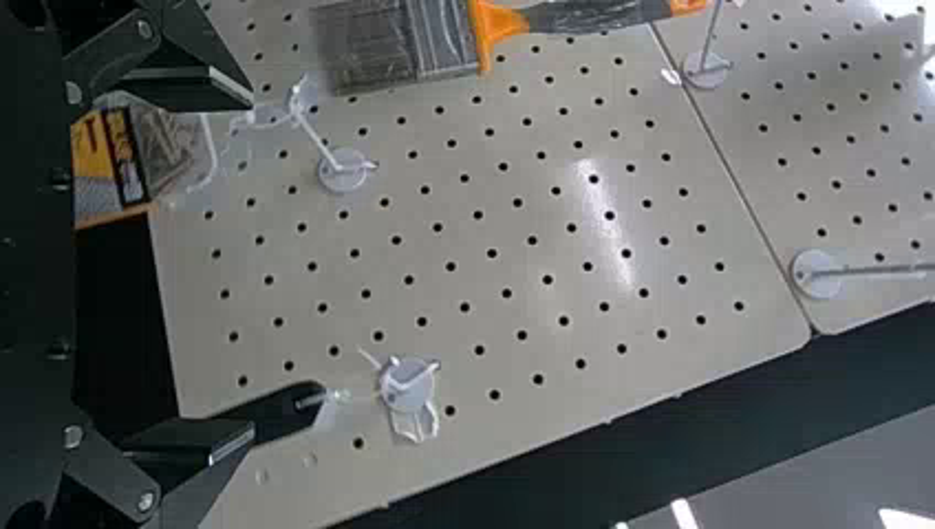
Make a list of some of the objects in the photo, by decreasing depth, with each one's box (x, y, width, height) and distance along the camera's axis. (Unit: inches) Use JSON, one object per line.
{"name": "white perforated board", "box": [657, 0, 278, 333], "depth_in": 14.1}
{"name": "white perforated board", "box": [154, 2, 655, 525], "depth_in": 12.9}
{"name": "yellow and black package", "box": [71, 95, 145, 134], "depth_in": 9.2}

